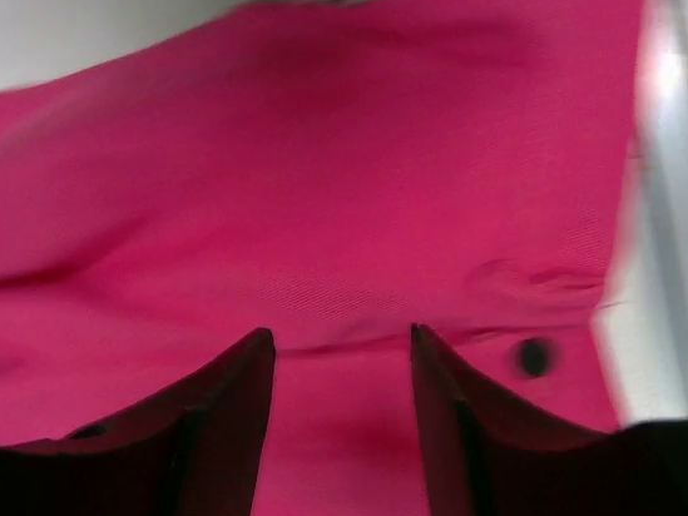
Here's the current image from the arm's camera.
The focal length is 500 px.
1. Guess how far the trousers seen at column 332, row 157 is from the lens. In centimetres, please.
25.3 centimetres
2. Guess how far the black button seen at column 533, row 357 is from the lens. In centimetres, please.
24.5 centimetres
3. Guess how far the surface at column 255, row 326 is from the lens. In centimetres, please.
27.0 centimetres
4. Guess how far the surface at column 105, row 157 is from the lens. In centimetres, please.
28.0 centimetres
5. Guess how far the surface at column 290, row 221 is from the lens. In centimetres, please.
26.2 centimetres
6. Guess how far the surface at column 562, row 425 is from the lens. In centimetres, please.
7.5 centimetres
